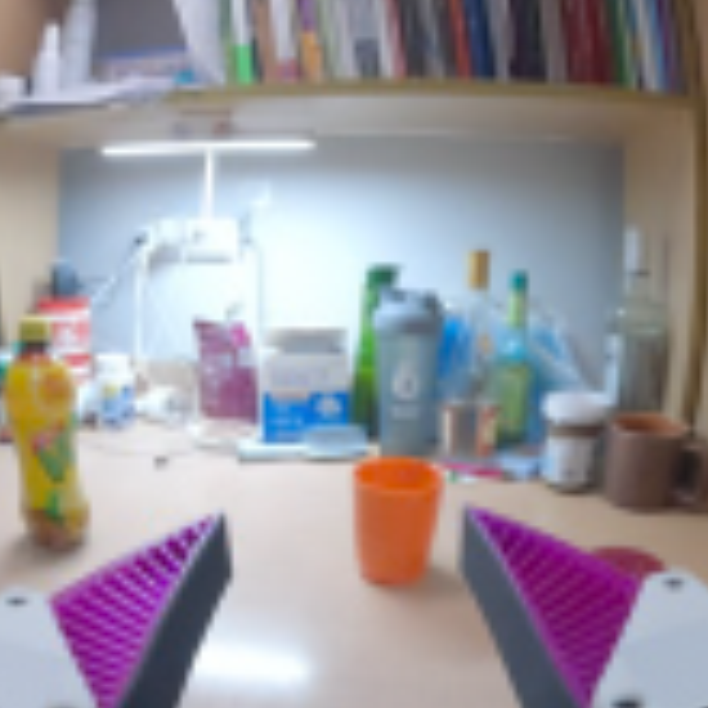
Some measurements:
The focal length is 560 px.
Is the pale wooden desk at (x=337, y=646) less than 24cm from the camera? No
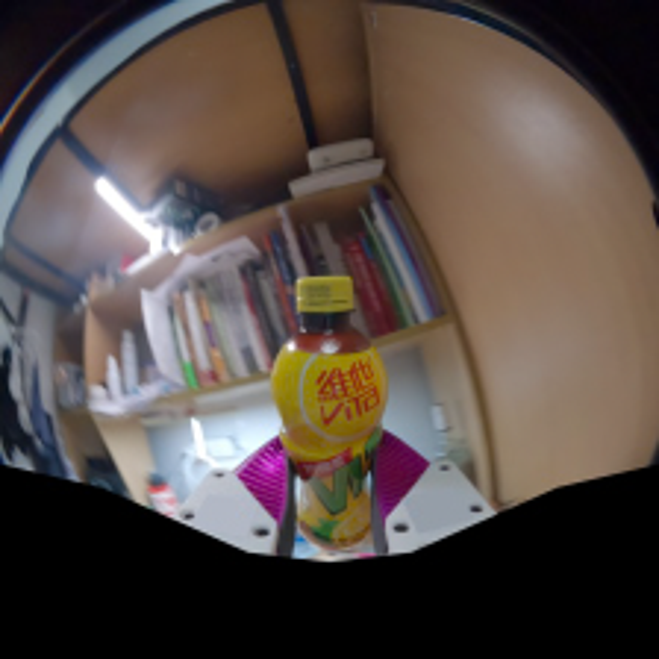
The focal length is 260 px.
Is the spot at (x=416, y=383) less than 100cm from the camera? Yes
